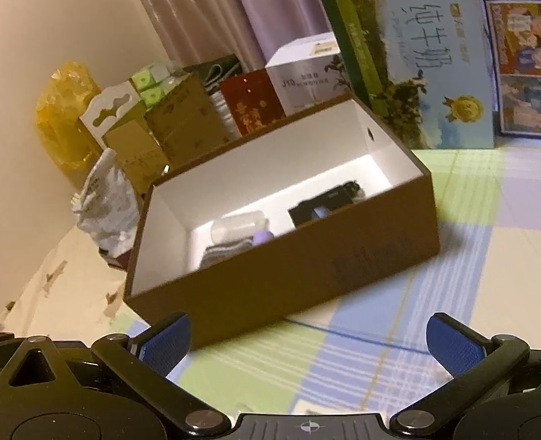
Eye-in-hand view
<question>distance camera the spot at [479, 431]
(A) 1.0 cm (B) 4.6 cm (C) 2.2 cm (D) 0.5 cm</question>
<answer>B</answer>
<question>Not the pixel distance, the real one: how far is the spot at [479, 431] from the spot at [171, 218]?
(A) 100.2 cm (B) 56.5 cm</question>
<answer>B</answer>
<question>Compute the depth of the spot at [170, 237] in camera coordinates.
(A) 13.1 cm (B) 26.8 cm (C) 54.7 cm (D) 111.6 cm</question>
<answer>C</answer>
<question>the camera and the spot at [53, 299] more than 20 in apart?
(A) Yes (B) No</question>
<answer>A</answer>
